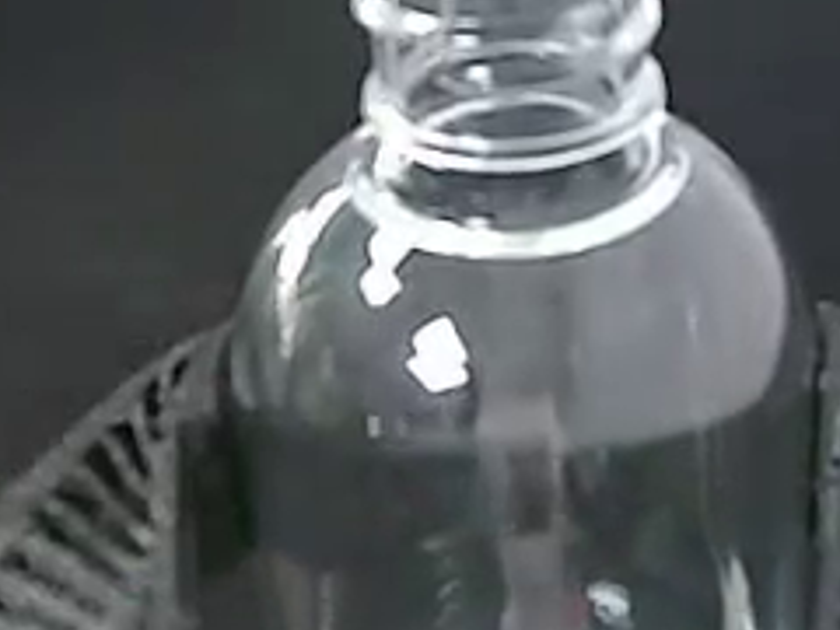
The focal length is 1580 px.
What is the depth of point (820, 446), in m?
0.115
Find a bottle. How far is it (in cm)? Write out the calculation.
Position in the image: (523, 369)
Opposite edges: (229, 414), (813, 414)
Span in the image = 813 - 229 = 584 px
Physical span ≈ 4.3 cm
Distance = focal length × physical span / span in the image = 1580 × 4.3 / 584 = 11.6 cm
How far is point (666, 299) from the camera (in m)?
0.110
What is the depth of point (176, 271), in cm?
33.9
